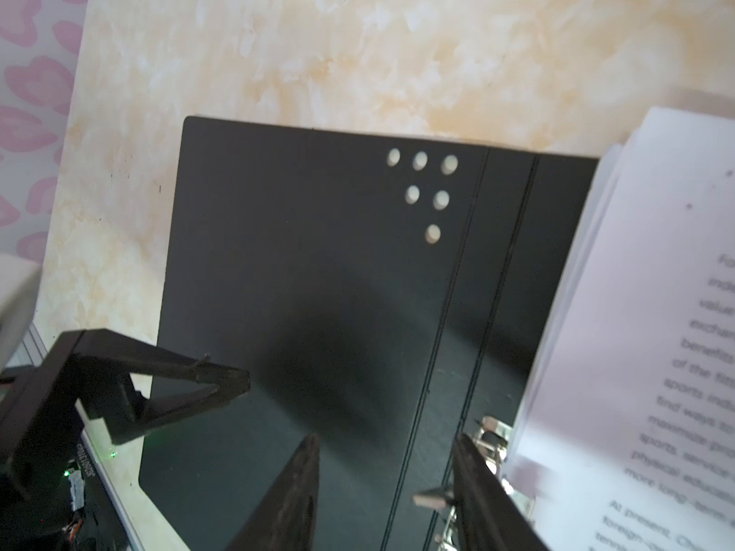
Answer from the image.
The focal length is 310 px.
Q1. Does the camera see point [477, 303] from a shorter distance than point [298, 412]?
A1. yep

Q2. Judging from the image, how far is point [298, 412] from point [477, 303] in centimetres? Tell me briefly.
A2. roughly 12.4 cm

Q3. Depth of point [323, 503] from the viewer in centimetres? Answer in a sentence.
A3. It's about 17.9 cm away.

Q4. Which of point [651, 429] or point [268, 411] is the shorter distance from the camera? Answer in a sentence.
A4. Point [651, 429] sits closer.

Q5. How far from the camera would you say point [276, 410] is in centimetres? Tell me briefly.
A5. Around 19.9 cm.

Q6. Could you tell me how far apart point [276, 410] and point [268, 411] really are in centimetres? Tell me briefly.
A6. Approximately 0.8 cm.

